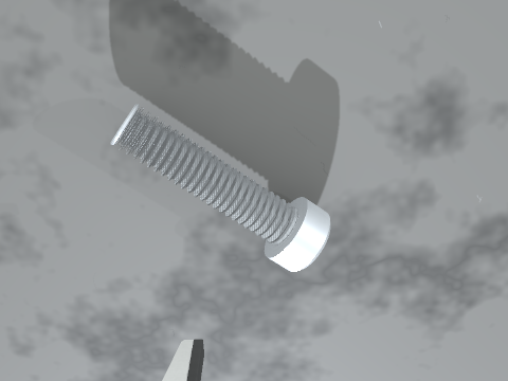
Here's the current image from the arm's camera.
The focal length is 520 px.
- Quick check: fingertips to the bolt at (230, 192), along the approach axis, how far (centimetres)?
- approximately 8.6 centimetres
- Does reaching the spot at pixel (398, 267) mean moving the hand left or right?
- right
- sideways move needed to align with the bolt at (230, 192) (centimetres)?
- left: 4.3 centimetres
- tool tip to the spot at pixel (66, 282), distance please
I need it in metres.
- approximately 0.178 metres
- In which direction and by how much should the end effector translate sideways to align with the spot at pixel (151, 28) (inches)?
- left: 2.9 inches
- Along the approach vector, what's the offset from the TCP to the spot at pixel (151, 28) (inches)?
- approximately 4.4 inches
